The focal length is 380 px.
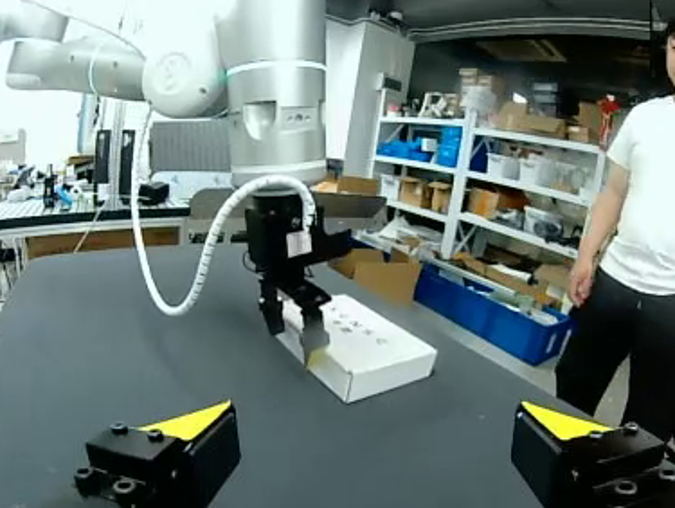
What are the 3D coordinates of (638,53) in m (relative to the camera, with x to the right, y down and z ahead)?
(2.958, -2.163, 2.546)

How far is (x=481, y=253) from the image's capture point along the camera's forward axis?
324.6 centimetres

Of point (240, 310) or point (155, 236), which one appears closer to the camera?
point (240, 310)

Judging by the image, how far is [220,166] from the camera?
3152 mm

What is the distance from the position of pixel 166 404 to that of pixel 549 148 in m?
2.884

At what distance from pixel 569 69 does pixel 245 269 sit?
4289 mm

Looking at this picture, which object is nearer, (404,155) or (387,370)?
(387,370)

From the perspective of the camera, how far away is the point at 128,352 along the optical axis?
16.65 inches

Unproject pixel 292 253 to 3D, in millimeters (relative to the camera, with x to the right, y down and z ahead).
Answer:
(-45, -1, 378)

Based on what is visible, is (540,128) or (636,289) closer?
(636,289)

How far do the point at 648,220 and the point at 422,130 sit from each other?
320.5 cm

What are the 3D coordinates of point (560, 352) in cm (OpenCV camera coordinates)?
(149.3, 64.9, 217.0)

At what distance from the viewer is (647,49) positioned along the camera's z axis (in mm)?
2401

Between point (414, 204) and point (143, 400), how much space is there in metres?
3.326

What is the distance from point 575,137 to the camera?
6.918 ft

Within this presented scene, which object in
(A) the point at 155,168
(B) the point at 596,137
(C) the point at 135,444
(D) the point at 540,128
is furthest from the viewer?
(A) the point at 155,168

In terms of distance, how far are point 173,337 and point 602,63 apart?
4.495 m

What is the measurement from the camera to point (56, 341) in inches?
15.87

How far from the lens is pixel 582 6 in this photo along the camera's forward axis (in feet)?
6.771

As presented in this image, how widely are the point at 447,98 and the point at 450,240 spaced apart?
1403 mm

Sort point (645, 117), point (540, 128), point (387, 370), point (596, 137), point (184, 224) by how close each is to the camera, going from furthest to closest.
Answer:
point (540, 128) > point (596, 137) > point (184, 224) > point (645, 117) > point (387, 370)

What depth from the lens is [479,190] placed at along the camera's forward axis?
9.438 feet

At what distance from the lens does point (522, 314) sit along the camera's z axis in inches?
82.62
